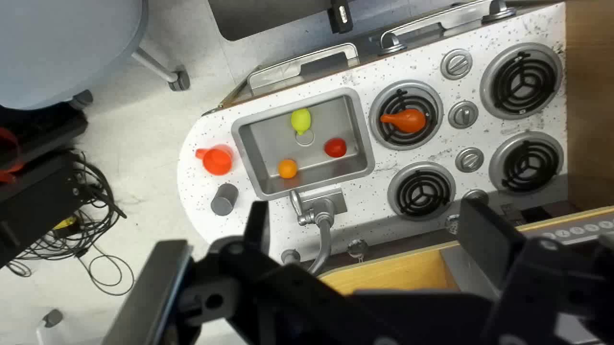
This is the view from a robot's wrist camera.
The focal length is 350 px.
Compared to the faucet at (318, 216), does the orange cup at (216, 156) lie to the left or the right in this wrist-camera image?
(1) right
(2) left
(2) left
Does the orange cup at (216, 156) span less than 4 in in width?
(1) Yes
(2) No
(1) Yes
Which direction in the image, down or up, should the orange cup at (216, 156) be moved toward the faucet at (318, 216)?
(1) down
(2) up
(1) down
